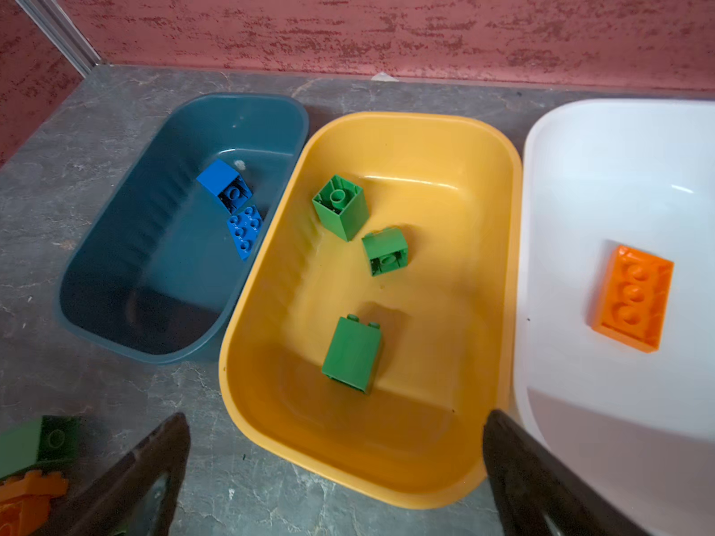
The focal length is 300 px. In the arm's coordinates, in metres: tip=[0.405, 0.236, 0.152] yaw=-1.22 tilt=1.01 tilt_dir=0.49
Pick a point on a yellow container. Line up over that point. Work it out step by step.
Yellow container: pixel (394, 441)
Where the gripper would land: (369, 439)
Offset right in the image ≈ 0.016 m
Offset up in the image ≈ -0.002 m
Image right, in the arm's axes = (cos(yaw), sin(yaw)) = (cos(-1.22), sin(-1.22)) = (0.344, -0.939)
Image up, in the arm's axes = (-sin(yaw), cos(yaw)) = (0.939, 0.344)
Move = offset right · image right + offset up · image up = 0.016 · (0.344, -0.939) + (-0.002) · (0.939, 0.344) = (0.004, -0.016) m
Goal = tip + move = (0.405, 0.236) + (0.004, -0.016) = (0.409, 0.220) m
Distance to move = √(0.004² + (-0.016)²) = 0.016 m
Lined up before the move (within 0.02 m)? 0.016 < 0.02, so yes
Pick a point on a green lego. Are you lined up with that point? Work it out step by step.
Green lego: pixel (341, 202)
Where the gripper would land: (369, 439)
Offset right in the image ≈ -0.007 m
Offset up in the image ≈ 0.160 m
Image right, in the arm's axes = (cos(yaw), sin(yaw)) = (cos(-1.22), sin(-1.22)) = (0.344, -0.939)
Image up, in the arm's axes = (-sin(yaw), cos(yaw)) = (0.939, 0.344)
Move = offset right · image right + offset up · image up = -0.007 · (0.344, -0.939) + 0.160 · (0.939, 0.344) = (0.148, 0.062) m
Goal = tip + move = (0.405, 0.236) + (0.148, 0.062) = (0.553, 0.298) m
Distance to move = √(0.148² + 0.062²) = 0.160 m
Lined up (within 0.02 m)? 0.160 ≥ 0.02, so no
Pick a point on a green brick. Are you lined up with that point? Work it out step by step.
Green brick: pixel (39, 445)
Where the gripper would land: (369, 439)
Offset right in the image ≈ -0.244 m
Offset up in the image ≈ -0.001 m
Image right, in the arm's axes = (cos(yaw), sin(yaw)) = (cos(-1.22), sin(-1.22)) = (0.344, -0.939)
Image up, in the arm's axes = (-sin(yaw), cos(yaw)) = (0.939, 0.344)
Move = offset right · image right + offset up · image up = -0.244 · (0.344, -0.939) + (-0.001) · (0.939, 0.344) = (-0.085, 0.229) m
Goal = tip + move = (0.405, 0.236) + (-0.085, 0.229) = (0.320, 0.465) m
Distance to move = √((-0.085)² + 0.229²) = 0.244 m
Lined up (within 0.02 m)? 0.244 ≥ 0.02, so no
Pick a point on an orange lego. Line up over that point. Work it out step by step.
Orange lego: pixel (636, 289)
Where the gripper would land: (369, 439)
Offset right in the image ≈ 0.188 m
Offset up in the image ≈ 0.080 m
Image right, in the arm's axes = (cos(yaw), sin(yaw)) = (cos(-1.22), sin(-1.22)) = (0.344, -0.939)
Image up, in the arm's axes = (-sin(yaw), cos(yaw)) = (0.939, 0.344)
Move = offset right · image right + offset up · image up = 0.188 · (0.344, -0.939) + 0.080 · (0.939, 0.344) = (0.140, -0.149) m
Goal = tip + move = (0.405, 0.236) + (0.140, -0.149) = (0.545, 0.087) m
Distance to move = √(0.140² + (-0.149)²) = 0.204 m
Lined up before the move (within 0.02 m)? 0.204 ≥ 0.02, so no
